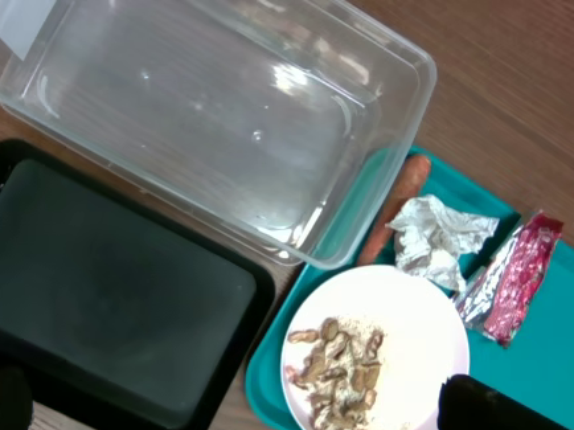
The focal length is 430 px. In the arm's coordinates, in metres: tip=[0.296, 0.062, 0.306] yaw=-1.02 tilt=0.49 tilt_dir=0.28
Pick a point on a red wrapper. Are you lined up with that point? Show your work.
Red wrapper: pixel (492, 304)
Where the gripper would land: (188, 279)
Gap right in the picture ≈ 0.287 m
Gap up in the picture ≈ -0.022 m
Picture right, in the arm's axes = (cos(yaw), sin(yaw)) = (cos(-1.02), sin(-1.02)) = (0.523, -0.852)
Picture up, in the arm's axes = (-sin(yaw), cos(yaw)) = (0.852, 0.523)
Move = gap right × picture right + gap up × picture up = 0.287 × (0.523, -0.852) + (-0.022) × (0.852, 0.523) = (0.131, -0.256) m
New position = tip + move = (0.296, 0.062) + (0.131, -0.256) = (0.427, -0.194) m
Length of the move = √(0.131² + (-0.256)²) = 0.288 m
Lined up (within 0.02 m)? 0.288 ≥ 0.02, so no
